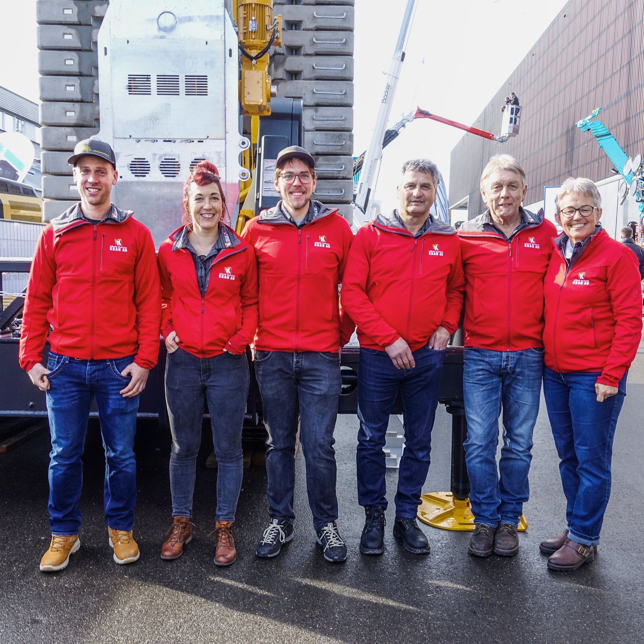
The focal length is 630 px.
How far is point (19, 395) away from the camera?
142 inches

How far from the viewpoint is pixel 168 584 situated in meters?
2.94

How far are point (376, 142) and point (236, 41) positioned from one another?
9.23 m

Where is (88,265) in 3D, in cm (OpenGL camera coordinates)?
(-109, 26, -296)

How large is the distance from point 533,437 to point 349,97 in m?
5.68

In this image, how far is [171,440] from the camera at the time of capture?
503 cm

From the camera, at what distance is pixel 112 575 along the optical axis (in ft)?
9.87

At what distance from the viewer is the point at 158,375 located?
3.54 meters

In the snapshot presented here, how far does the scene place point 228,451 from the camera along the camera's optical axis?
3217 millimetres

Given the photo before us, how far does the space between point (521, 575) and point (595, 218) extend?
1808 millimetres

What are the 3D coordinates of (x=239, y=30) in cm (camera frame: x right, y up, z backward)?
(-68, 240, -520)

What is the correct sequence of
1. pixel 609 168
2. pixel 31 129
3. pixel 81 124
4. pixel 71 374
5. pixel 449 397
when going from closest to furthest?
1. pixel 71 374
2. pixel 449 397
3. pixel 81 124
4. pixel 609 168
5. pixel 31 129

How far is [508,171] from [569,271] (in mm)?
598

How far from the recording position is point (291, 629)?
8.50ft

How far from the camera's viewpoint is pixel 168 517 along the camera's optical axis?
3.71 metres

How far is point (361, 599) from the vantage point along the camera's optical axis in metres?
2.83

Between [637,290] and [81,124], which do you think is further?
[81,124]

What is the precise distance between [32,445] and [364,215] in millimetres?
9793

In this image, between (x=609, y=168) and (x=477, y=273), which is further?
(x=609, y=168)

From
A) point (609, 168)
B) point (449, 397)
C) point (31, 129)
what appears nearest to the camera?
point (449, 397)

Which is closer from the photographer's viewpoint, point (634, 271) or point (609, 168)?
point (634, 271)

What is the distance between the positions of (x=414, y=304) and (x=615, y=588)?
1.65 metres

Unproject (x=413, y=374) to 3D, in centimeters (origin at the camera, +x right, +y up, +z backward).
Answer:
(47, -27, -327)
